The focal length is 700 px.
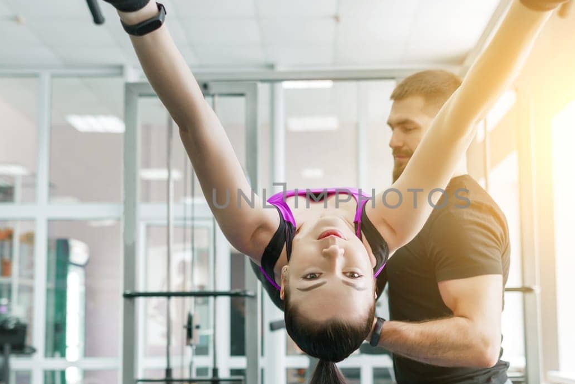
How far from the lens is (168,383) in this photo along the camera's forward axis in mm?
2802

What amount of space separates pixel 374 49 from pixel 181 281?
2.79 metres

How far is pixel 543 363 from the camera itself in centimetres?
400

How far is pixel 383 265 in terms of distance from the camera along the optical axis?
1.28 metres

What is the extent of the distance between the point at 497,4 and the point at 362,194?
3.80 m

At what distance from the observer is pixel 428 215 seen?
131 cm

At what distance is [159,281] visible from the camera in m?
6.67

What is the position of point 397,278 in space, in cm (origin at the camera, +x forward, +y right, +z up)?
(155, 24, -19)

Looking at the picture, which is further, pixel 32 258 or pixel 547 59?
pixel 32 258

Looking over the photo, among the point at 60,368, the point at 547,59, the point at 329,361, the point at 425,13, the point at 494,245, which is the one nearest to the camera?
the point at 329,361

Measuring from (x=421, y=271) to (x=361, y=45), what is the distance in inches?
172

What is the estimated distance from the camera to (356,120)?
6614 millimetres

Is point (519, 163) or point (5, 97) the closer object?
point (519, 163)

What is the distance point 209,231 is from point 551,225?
3.47 meters

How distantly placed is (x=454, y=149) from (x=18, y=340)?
5.07 metres

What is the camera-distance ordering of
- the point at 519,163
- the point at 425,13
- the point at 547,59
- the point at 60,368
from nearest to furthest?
the point at 519,163 < the point at 547,59 < the point at 425,13 < the point at 60,368

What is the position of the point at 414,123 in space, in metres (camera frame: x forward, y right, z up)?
(1.63, 0.30, 0.16)

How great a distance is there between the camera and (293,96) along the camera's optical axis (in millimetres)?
6542

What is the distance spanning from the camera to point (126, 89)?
2918 mm

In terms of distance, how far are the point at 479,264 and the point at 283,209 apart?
1.34 ft

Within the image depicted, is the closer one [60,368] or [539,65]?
[539,65]

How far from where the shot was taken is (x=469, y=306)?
4.34 feet

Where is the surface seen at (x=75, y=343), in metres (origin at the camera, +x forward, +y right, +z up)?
(6.43, -1.88, -1.35)
